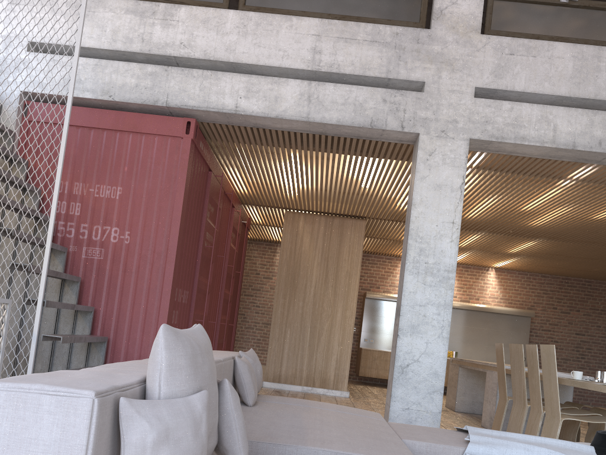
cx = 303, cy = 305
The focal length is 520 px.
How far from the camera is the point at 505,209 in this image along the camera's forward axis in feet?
26.1

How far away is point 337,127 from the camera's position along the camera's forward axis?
5584 mm

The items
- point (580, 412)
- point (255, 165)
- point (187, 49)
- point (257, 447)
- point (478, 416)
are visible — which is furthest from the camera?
point (478, 416)

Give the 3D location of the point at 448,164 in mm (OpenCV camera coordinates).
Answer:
(1522, -1474, 5438)

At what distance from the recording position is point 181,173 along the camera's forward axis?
5.61m

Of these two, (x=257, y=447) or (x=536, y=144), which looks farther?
(x=536, y=144)

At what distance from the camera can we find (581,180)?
629 cm

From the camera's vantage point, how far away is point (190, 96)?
219 inches

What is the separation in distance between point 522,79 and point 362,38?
5.73 feet

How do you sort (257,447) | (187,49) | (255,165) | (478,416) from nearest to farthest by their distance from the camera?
(257,447) < (187,49) < (255,165) < (478,416)

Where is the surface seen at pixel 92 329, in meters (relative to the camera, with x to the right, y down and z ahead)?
(-2.25, 0.25, 5.56)

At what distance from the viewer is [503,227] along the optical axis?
9005 mm

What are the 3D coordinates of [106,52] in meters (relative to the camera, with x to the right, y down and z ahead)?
(-2.16, -2.77, 5.69)

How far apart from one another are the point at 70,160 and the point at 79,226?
735 mm

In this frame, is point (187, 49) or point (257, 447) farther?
point (187, 49)

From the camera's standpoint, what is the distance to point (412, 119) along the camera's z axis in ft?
18.0

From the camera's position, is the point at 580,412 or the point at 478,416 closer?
the point at 580,412

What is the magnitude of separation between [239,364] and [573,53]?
192 inches

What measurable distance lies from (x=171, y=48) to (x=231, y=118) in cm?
97

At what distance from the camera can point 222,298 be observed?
848 centimetres

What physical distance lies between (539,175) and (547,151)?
2.48 feet

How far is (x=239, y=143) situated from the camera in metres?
6.50

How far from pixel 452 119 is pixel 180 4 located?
127 inches
